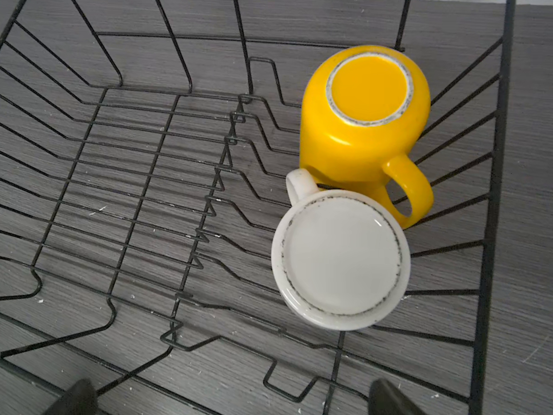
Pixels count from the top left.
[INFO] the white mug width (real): 8.2 cm
